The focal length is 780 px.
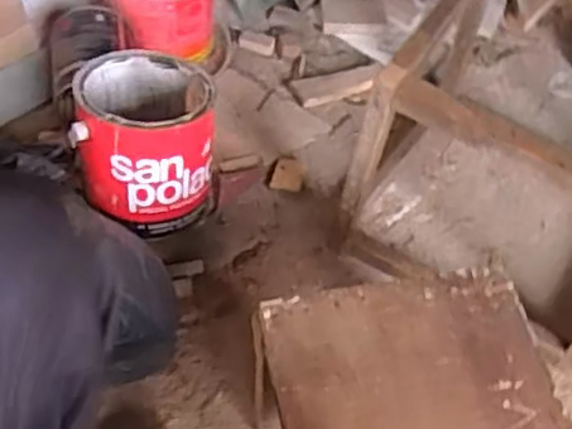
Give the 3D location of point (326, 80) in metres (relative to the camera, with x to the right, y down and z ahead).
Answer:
(0.058, -0.190, 1.130)

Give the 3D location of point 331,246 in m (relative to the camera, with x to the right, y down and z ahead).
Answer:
(0.055, 0.039, 0.935)

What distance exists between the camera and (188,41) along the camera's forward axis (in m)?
1.117

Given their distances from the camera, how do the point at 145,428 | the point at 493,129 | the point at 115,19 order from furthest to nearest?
the point at 115,19
the point at 145,428
the point at 493,129

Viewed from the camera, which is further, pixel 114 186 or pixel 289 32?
pixel 289 32

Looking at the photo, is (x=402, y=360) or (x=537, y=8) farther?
(x=537, y=8)

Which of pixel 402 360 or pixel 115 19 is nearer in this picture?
pixel 402 360

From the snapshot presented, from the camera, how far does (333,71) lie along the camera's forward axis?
3.850 feet

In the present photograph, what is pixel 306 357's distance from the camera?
625 millimetres

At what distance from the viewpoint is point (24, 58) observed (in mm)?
1052

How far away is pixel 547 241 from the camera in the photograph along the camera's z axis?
1007 mm

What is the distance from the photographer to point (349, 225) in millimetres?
920

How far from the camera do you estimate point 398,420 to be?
59.9 cm

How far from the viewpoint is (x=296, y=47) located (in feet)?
3.879

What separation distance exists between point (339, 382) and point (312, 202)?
0.415 metres

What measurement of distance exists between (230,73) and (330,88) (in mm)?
144

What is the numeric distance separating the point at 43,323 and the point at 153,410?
0.413 m

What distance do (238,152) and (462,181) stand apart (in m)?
0.306

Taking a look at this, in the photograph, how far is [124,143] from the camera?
0.819 meters

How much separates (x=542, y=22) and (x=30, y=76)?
2.572 feet

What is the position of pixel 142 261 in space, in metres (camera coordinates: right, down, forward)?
(-0.137, 0.046, 0.743)

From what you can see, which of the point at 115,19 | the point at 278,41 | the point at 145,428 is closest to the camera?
the point at 145,428
